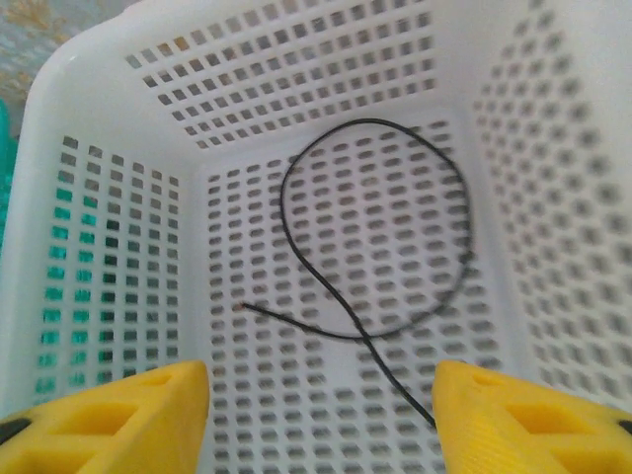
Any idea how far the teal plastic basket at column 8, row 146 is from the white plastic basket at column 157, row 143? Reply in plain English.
Straight-line distance, the teal plastic basket at column 8, row 146 to the white plastic basket at column 157, row 143: 79 mm.
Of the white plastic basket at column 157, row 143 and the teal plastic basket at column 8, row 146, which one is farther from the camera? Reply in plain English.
In terms of distance to the camera, between the teal plastic basket at column 8, row 146 and the white plastic basket at column 157, row 143 the larger belongs to the white plastic basket.
